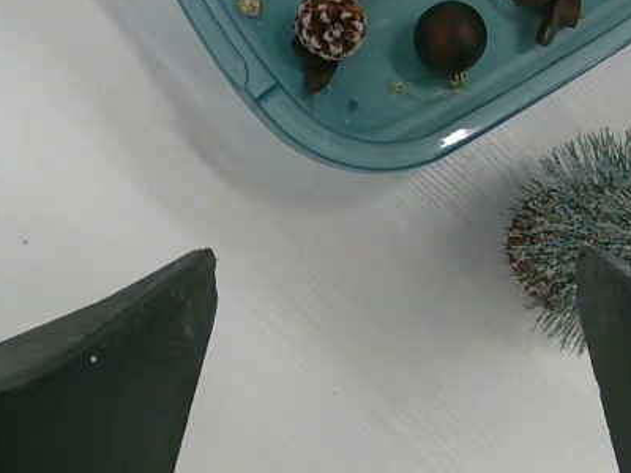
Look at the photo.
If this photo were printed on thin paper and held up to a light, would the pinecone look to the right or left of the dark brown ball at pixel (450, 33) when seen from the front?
left
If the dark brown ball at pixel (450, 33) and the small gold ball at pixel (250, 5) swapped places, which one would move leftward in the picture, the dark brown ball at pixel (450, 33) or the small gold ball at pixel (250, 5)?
the dark brown ball
